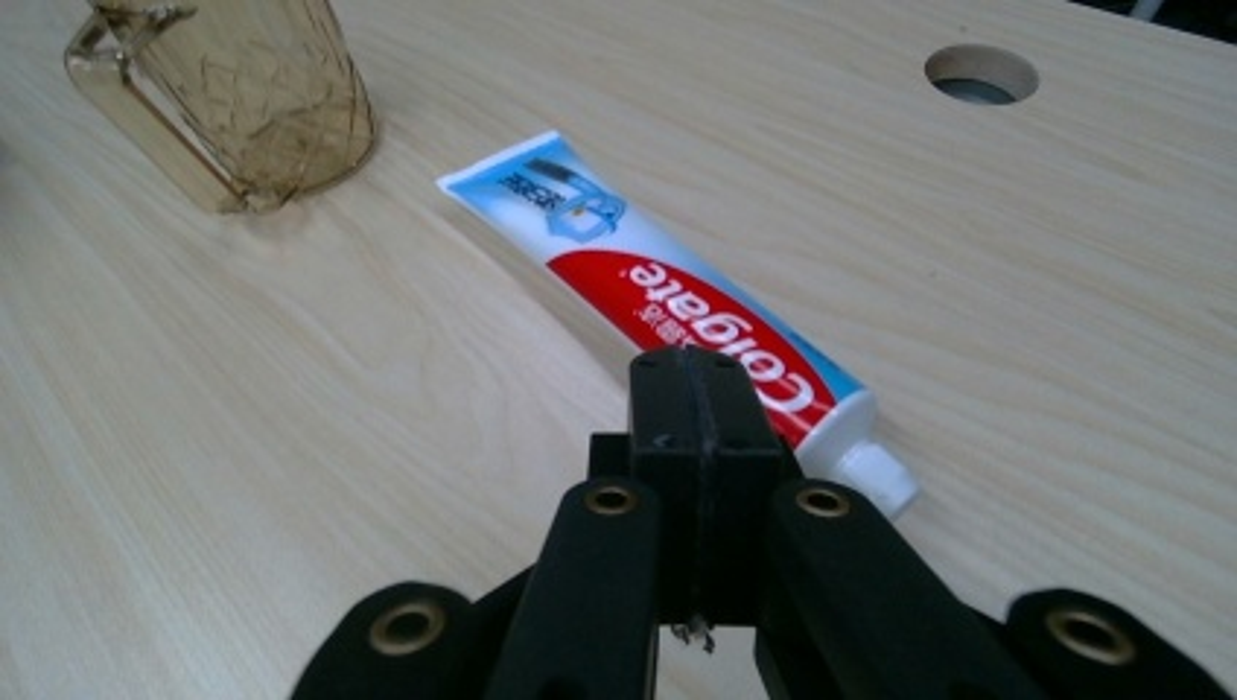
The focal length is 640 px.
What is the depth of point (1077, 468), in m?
0.187
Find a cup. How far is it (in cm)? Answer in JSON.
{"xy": [220, 80], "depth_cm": 23.4}
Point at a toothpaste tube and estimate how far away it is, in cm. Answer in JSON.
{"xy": [666, 298], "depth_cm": 19.2}
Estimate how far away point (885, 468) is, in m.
0.164
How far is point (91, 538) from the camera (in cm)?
19.8
